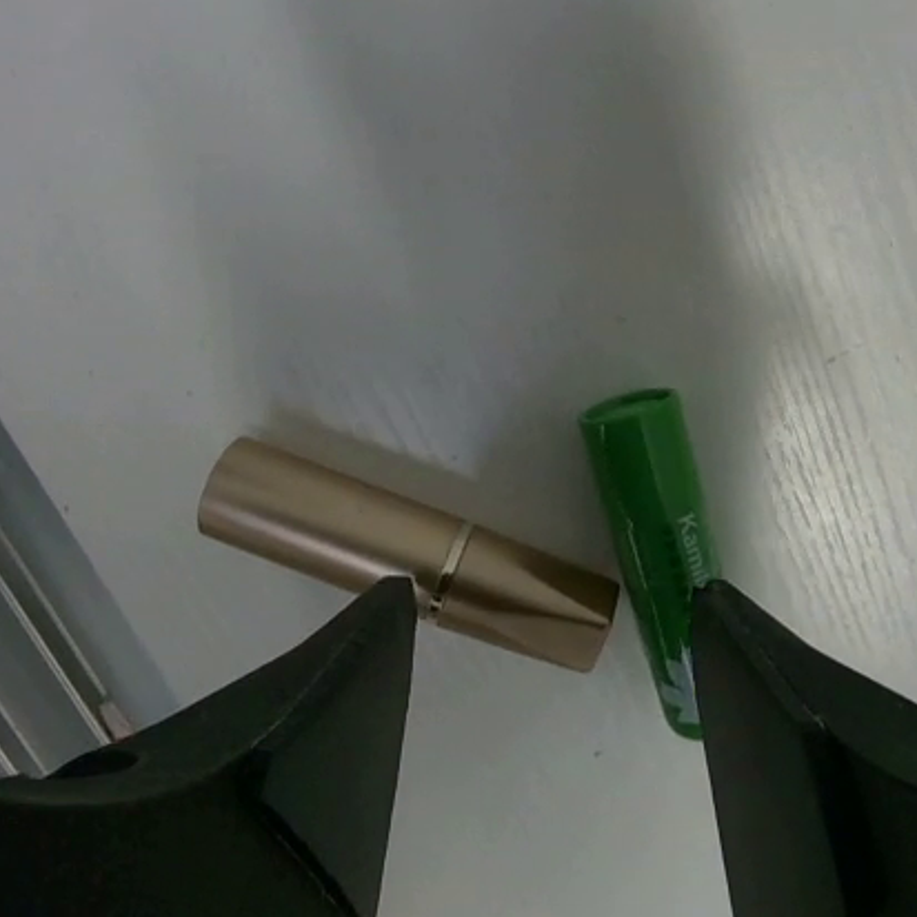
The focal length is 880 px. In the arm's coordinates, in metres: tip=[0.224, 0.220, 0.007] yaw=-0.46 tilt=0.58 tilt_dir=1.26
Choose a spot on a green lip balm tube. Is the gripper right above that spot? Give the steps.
Green lip balm tube: at (636, 438)
Spot straight below the gripper: (559, 558)
Gap right in the image ≈ 0.014 m
Gap up in the image ≈ 0.025 m
Image right, in the arm's axes = (cos(yaw), sin(yaw)) = (cos(-0.46), sin(-0.46)) = (0.896, -0.444)
Image up, in the arm's axes = (-sin(yaw), cos(yaw)) = (0.444, 0.896)
Move = gap right * image right + gap up * image up = 0.014 * (0.896, -0.444) + 0.025 * (0.444, 0.896) = (0.024, 0.016) m
Goal = tip + move = (0.224, 0.220) + (0.024, 0.016) = (0.248, 0.236) m
Length of the move = sqrt(0.024^2 + 0.016^2) = 0.029 m
Lined up (within 0.02 m)? 0.029 >= 0.02, so no
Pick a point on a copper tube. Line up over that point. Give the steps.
Copper tube: at (276, 505)
Spot straight below the gripper: (559, 558)
Gap right in the image ≈ -0.052 m
Gap up in the image ≈ 0.011 m
Image right, in the arm's axes = (cos(yaw), sin(yaw)) = (cos(-0.46), sin(-0.46)) = (0.896, -0.444)
Image up, in the arm's axes = (-sin(yaw), cos(yaw)) = (0.444, 0.896)
Move = gap right * image right + gap up * image up = -0.052 * (0.896, -0.444) + 0.011 * (0.444, 0.896) = (-0.042, 0.033) m
Goal = tip + move = (0.224, 0.220) + (-0.042, 0.033) = (0.182, 0.253) m
Length of the move = sqrt((-0.042)^2 + 0.033^2) = 0.053 m
Lined up to begin with (within 0.02 m)? 0.053 >= 0.02, so no
